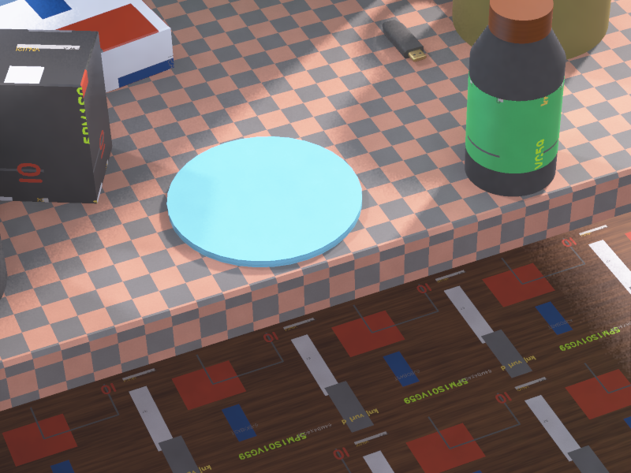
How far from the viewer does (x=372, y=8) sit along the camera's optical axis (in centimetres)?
99.3

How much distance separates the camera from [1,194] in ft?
2.835

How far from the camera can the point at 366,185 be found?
0.871 m

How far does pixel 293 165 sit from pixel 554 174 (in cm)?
13.2

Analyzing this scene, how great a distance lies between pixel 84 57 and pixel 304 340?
862mm

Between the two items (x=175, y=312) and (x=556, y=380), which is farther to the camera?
(x=556, y=380)

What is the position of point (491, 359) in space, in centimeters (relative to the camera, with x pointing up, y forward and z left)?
(-11.8, 164.4, -16.8)

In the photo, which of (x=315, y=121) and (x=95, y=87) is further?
(x=315, y=121)

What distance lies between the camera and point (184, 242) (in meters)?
0.841

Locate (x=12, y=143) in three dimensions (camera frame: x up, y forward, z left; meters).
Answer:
(0.045, 0.842, 0.148)

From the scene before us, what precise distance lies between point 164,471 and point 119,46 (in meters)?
0.699

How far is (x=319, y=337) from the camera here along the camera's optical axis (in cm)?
167.3

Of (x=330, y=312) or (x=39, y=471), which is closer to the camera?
(x=39, y=471)

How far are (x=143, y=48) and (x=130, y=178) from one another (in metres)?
0.089

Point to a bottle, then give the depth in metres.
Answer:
[514,99], 0.823 metres

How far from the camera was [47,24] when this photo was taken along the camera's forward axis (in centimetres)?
93.7

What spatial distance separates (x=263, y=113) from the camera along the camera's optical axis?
91.9 cm

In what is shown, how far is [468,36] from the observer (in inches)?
37.84
